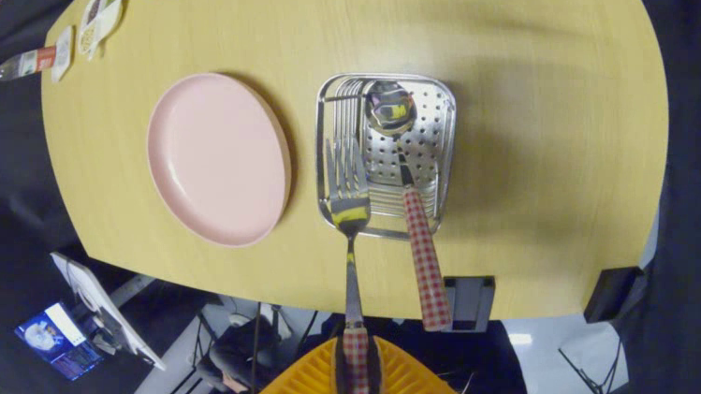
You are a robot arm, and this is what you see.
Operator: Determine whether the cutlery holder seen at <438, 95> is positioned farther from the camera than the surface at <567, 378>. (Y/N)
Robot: N
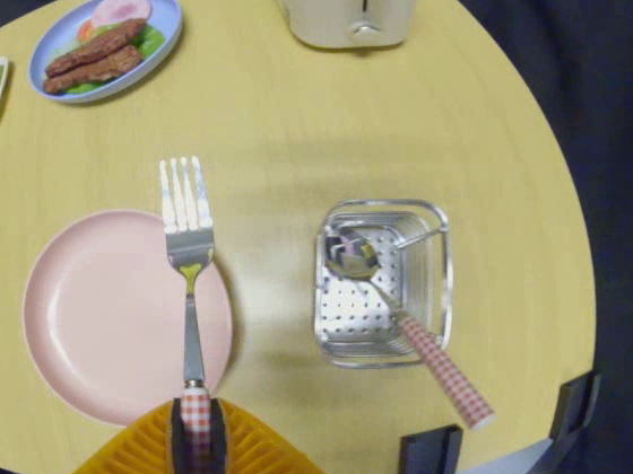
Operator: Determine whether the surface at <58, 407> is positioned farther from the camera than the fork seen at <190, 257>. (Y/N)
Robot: Y
